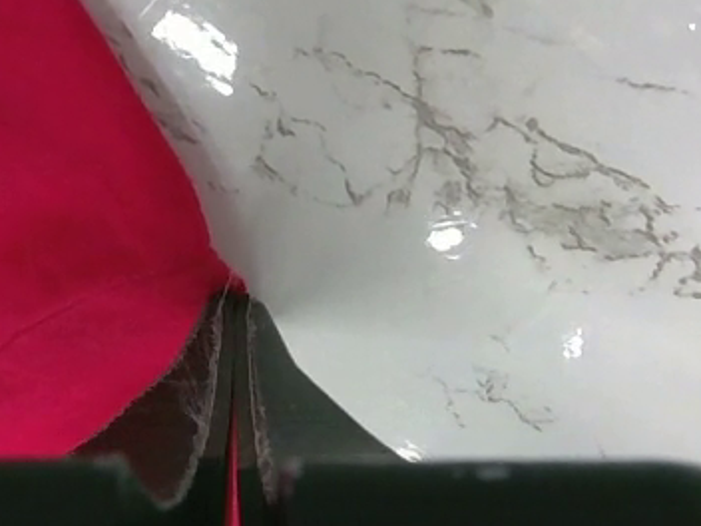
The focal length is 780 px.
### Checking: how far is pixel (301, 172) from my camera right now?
approx. 5.3 inches

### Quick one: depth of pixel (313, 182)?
approx. 5.3 inches

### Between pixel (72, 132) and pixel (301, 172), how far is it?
approx. 1.6 inches

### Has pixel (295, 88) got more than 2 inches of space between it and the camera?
yes

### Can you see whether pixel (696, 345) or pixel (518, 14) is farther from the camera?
pixel (696, 345)

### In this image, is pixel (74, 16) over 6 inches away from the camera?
no

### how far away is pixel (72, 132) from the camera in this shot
approx. 5.1 inches

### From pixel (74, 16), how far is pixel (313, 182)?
approx. 1.9 inches

